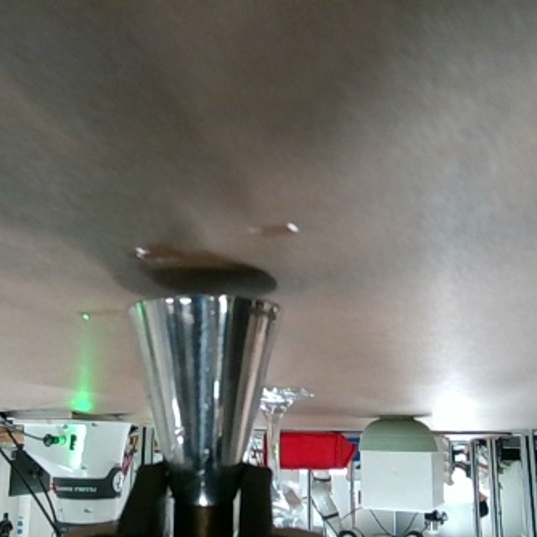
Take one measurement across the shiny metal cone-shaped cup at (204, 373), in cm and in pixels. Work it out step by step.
Actual size ≈ 5.1 cm
Edge pixels: (204, 295), (204, 505)
Size in the image = 505 - 295 = 210 px
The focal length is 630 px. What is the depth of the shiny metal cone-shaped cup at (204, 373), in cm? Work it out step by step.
Depth = focal length × actual size / size in the image = 630 × 5.1 / 210 = 15.3 cm
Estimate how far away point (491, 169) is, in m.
0.096
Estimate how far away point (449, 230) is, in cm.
12.3
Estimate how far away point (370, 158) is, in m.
0.093
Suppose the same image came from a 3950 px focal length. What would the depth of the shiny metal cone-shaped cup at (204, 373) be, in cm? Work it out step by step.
Depth = focal length × actual size / size in the image = 3950 × 5.1 / 210 = 95.9 cm
